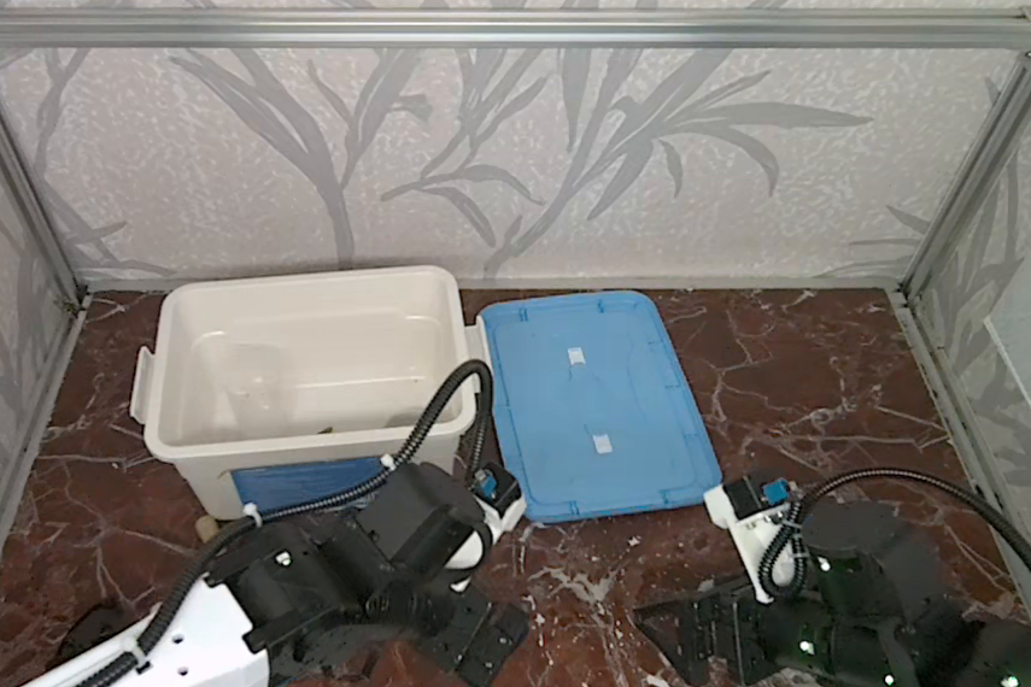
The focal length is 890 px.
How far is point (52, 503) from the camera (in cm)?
102.0
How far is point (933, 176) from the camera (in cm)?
115.1
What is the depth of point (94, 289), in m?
1.250
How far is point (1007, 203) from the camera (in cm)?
109.7
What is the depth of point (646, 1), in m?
0.972
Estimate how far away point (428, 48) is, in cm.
101.1
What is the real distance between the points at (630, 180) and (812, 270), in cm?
32.6
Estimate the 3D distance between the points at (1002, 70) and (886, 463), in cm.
47.7
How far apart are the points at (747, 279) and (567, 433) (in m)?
0.407
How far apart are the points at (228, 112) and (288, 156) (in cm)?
8.9
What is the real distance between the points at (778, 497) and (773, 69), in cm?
60.5
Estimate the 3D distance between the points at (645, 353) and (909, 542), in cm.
62.7
